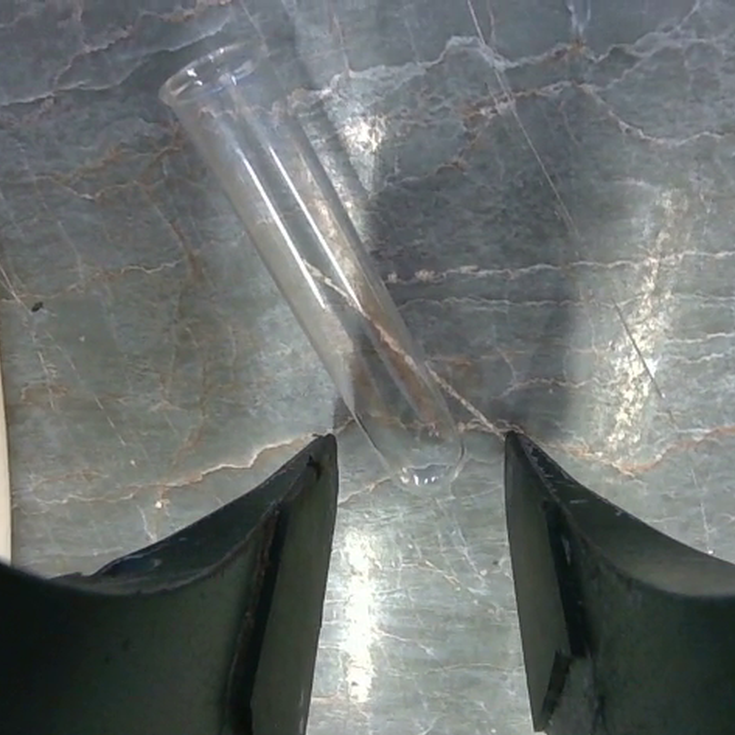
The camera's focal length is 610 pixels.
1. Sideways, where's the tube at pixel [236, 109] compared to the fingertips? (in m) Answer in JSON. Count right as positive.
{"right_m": -0.037}
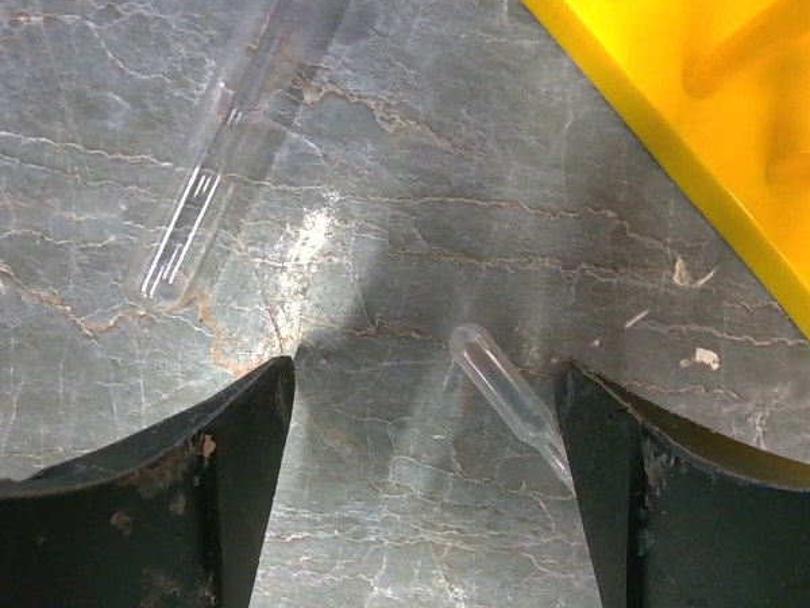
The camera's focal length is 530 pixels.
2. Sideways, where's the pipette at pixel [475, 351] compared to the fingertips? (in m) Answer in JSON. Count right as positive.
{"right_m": 0.015}
